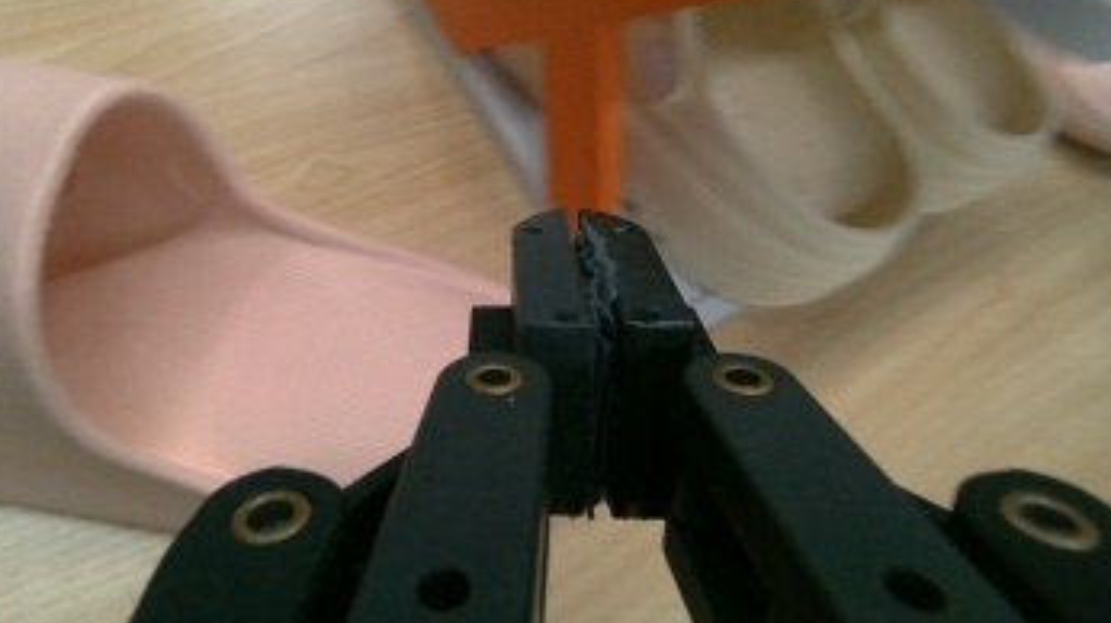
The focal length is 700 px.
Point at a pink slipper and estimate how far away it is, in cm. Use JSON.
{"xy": [113, 338], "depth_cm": 18.7}
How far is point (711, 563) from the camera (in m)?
0.073
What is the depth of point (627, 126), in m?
0.235
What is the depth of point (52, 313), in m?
0.189
